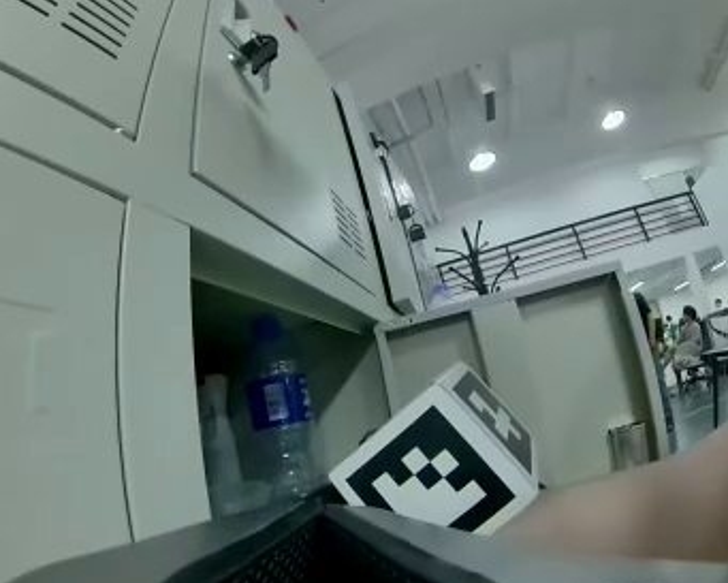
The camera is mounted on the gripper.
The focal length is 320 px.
Estimate how far the spot at x=445, y=336 lies from the spot at x=77, y=122 in the physical scene.
A: 320 mm B: 664 mm C: 1375 mm D: 155 mm
A
From the camera, how far is the spot at x=101, y=137?
A: 165 mm B: 92 mm
B
Farther one, the spot at x=609, y=270 or the spot at x=33, y=244?
A: the spot at x=609, y=270 B: the spot at x=33, y=244
A
Report the depth value at the spot at x=77, y=122.
A: 163 mm B: 84 mm C: 614 mm D: 316 mm
B
Tell me the distance from the viewpoint to the spot at x=445, y=336.
A: 325 mm B: 1224 mm C: 630 mm
A
Can you tell how far the spot at x=385, y=549 is from the camera?
A: 66 mm B: 42 mm
A
Tell me the distance from the viewpoint to the spot at x=481, y=165.
A: 1787 mm B: 3608 mm C: 2539 mm D: 5127 mm
D
